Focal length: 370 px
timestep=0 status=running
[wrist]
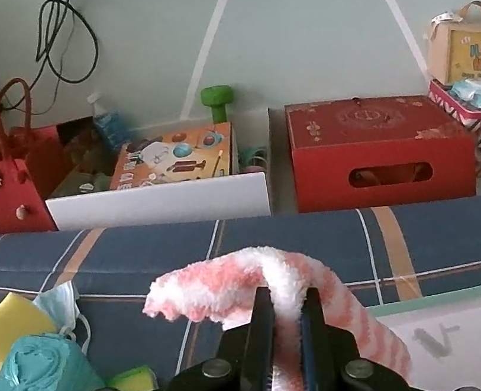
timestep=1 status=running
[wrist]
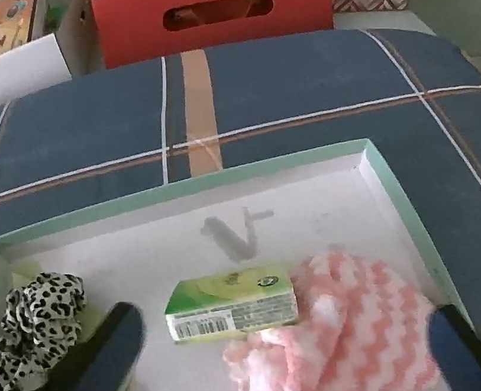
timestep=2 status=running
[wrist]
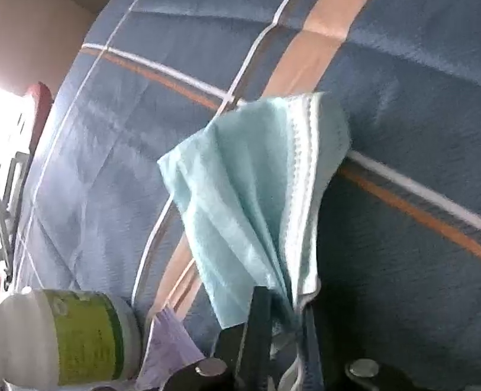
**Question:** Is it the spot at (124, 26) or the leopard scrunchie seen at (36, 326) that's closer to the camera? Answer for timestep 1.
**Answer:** The leopard scrunchie seen at (36, 326)

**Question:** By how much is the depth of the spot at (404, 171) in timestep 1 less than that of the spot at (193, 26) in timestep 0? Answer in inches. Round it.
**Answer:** 18 inches

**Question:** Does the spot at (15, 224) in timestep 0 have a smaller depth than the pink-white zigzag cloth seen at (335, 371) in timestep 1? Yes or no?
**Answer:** No

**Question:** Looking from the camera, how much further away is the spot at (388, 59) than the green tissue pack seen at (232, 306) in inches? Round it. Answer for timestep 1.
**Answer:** 7 inches

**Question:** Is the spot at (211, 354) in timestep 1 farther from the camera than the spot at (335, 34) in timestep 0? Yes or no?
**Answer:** No

